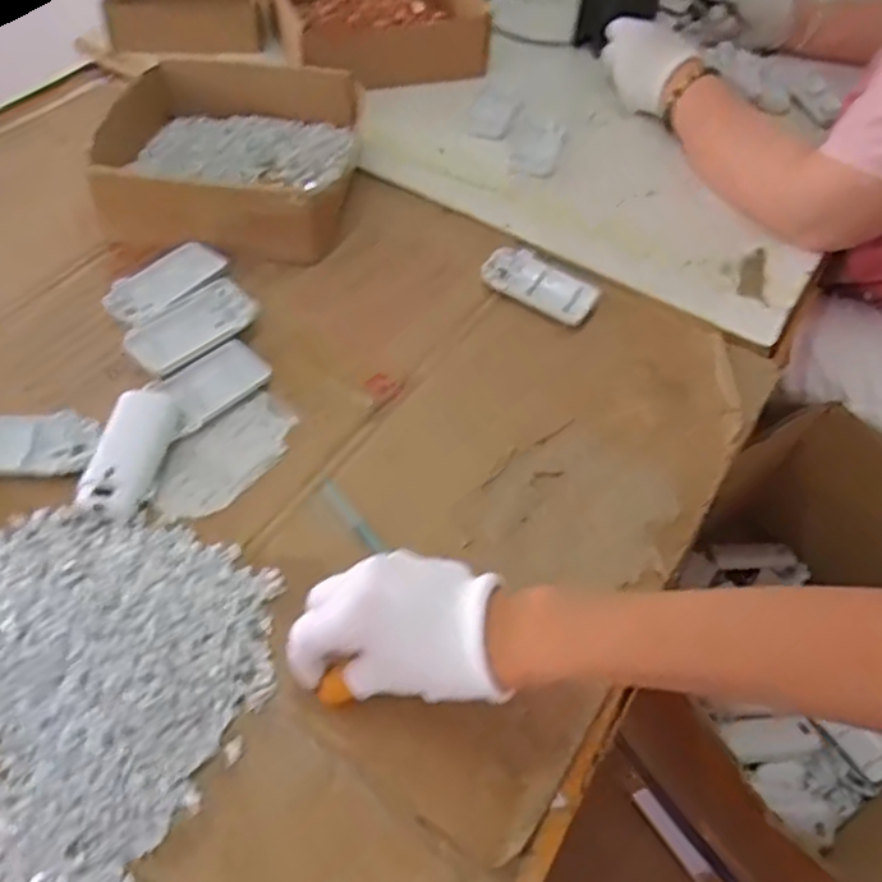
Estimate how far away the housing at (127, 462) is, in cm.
53.9
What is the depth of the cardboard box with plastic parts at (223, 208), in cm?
72.1
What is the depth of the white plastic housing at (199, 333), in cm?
61.3
